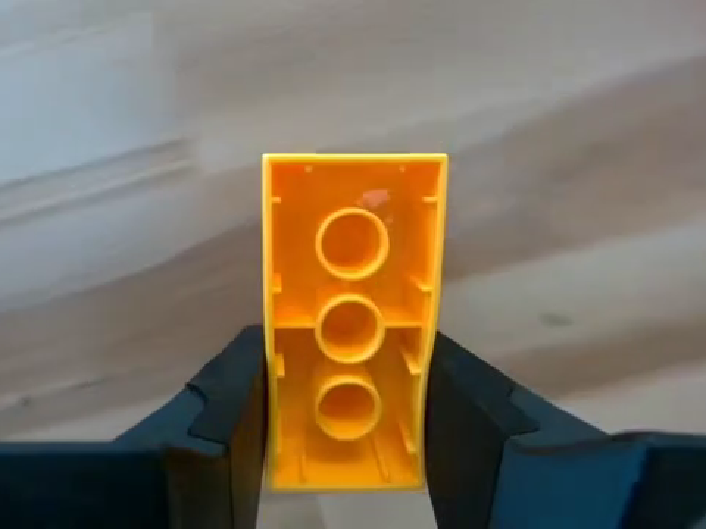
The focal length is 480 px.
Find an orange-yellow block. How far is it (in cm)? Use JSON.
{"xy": [353, 204], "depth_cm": 8.9}
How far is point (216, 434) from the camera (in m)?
0.062
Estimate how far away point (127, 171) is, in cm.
12.6
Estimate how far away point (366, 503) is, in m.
0.145
